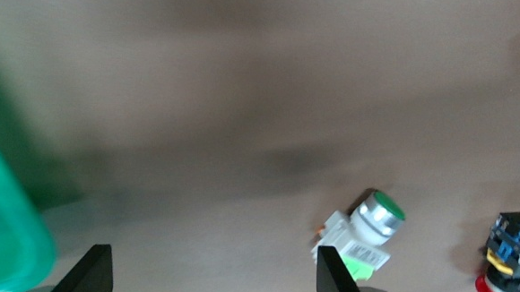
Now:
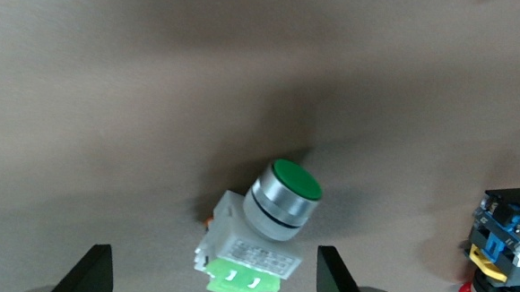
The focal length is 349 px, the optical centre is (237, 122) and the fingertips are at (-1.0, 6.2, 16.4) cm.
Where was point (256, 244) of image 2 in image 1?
[364, 247]
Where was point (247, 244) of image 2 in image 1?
[359, 247]
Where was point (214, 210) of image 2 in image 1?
[326, 222]
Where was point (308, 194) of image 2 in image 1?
[399, 216]
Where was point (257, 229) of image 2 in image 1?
[364, 238]
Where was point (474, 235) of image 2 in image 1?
[490, 242]
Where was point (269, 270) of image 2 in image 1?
[368, 263]
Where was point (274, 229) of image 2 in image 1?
[376, 238]
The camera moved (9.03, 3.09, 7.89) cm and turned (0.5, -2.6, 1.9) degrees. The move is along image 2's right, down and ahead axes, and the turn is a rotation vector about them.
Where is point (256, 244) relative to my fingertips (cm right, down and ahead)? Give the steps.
In image 1: (364, 247)
Lens distortion: small
Corrected for the turn = (364, 247) rotated by (-0.5, 2.6, -1.9) degrees = (387, 248)
Parallax in x = 387 - 256 = 131 px
Pixels from centre = 387 - 237 = 150 px
Depth = (focal length × move right - pixels from centre × move ahead) / parallax = (349 × 9.03 - 150 × 7.89) / 131 = (3151.47 - 1183.5) / 131 = 1967.97 / 131 = 15.0 cm
Right of the camera = (x - centre x) × depth / focal length = (256 - 237) × 15.0 / 349 = 0.8 cm
Down from the camera = (y - centre y) × depth / focal length = (244 - 122) × 15.0 / 349 = 5.2 cm
Offset = (right, down, depth) - fingertips = (0.8, 5.2, 15.0) - (-1.0, 6.2, 16.4) = (1.8, -1.0, -1.4) cm
Between the fingers? yes
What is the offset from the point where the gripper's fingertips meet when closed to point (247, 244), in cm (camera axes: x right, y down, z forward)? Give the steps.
In image 1: (359, 247)
Lens distortion: small
Corrected for the turn = (359, 247) rotated by (-0.5, 2.6, -1.9) degrees = (382, 248)
Parallax in x = 382 - 247 = 135 px
Pixels from centre = 382 - 237 = 145 px
Depth = (focal length × move right - pixels from centre × move ahead) / parallax = (349 × 9.03 - 145 × 7.89) / 135 = (3151.47 - 1144.05) / 135 = 2007.42 / 135 = 14.9 cm
Right of the camera = (x - centre x) × depth / focal length = (247 - 237) × 14.9 / 349 = 0.4 cm
Down from the camera = (y - centre y) × depth / focal length = (244 - 122) × 14.9 / 349 = 5.2 cm
Offset = (right, down, depth) - fingertips = (0.4, 5.2, 14.9) - (-1.0, 6.2, 16.4) = (1.4, -1.0, -1.5) cm
Between the fingers? maybe
